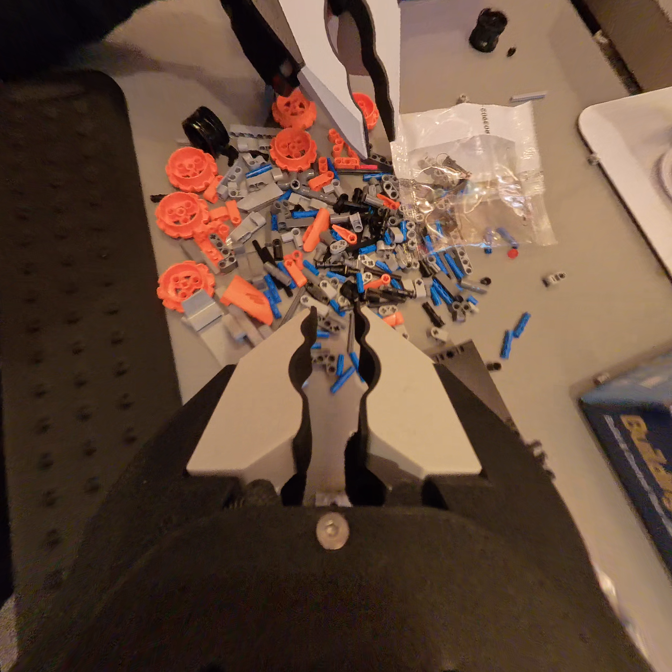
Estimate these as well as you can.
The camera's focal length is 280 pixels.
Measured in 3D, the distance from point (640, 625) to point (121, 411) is 14.5 in.
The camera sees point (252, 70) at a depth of 10.7 in.
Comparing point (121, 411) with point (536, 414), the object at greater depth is point (536, 414).
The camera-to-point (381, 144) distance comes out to 10.4 in.
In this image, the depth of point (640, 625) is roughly 7.4 in.
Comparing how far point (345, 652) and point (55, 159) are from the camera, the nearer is point (345, 652).
